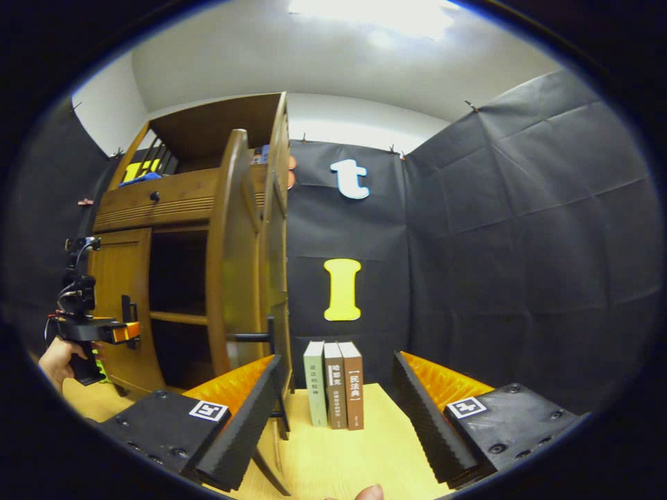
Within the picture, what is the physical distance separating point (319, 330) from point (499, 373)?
794 mm

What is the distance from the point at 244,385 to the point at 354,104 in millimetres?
2248

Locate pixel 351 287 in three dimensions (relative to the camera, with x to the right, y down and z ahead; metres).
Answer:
(0.086, 0.201, 1.023)

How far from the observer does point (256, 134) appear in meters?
0.793

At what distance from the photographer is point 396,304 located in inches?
40.76

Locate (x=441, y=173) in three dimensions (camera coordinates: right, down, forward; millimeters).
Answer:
(524, -427, 936)

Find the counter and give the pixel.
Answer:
(340,458)

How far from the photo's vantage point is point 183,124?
2.041 ft

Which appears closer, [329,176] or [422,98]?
[329,176]

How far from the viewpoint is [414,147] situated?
4.530ft

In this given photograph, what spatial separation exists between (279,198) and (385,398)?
83.1 cm

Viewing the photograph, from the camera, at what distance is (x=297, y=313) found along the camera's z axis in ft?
3.171

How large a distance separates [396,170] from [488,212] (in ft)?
2.337

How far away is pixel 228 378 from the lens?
0.314 feet

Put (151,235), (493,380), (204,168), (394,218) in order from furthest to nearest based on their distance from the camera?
(394,218)
(204,168)
(493,380)
(151,235)

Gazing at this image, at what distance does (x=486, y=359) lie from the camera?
1.877 ft

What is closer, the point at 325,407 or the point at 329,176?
the point at 325,407

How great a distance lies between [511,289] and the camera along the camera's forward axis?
55.5cm
